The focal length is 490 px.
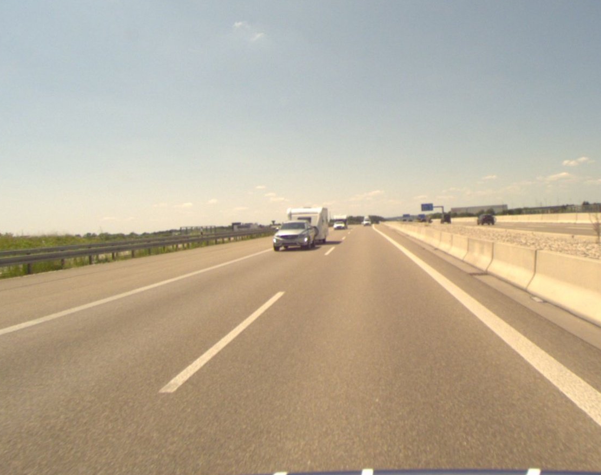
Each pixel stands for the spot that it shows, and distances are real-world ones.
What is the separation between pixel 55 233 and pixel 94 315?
42.3 meters

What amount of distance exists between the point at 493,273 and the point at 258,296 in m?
5.78

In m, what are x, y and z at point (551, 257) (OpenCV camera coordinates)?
(5.11, 0.41, 9.34)

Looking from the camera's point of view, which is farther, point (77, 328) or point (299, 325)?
point (77, 328)

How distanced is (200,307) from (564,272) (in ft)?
22.7

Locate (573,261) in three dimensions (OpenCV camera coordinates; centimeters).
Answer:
(505, 44, 843)

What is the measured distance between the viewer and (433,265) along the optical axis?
1551 centimetres

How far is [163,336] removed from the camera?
7846 mm

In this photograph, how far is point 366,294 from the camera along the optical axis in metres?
10.8

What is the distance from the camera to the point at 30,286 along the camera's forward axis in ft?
52.8

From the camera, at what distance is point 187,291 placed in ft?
41.7

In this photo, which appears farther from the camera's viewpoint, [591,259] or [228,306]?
[228,306]

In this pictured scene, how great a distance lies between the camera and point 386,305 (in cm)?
928

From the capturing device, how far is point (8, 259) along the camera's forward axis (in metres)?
20.0

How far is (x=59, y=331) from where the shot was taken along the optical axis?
8778 mm

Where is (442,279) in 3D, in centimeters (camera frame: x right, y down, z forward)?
(369, 108, 1220)

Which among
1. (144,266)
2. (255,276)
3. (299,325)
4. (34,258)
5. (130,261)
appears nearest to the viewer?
(299,325)

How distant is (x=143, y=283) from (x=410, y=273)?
789 centimetres

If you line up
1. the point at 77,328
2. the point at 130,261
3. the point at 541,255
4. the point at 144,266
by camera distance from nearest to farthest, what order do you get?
the point at 77,328
the point at 541,255
the point at 144,266
the point at 130,261

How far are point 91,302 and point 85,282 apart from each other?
15.8 ft

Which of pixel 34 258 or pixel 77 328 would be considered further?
pixel 34 258

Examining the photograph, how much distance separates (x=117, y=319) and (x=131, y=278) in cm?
756

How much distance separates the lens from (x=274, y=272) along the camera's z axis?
1650 cm
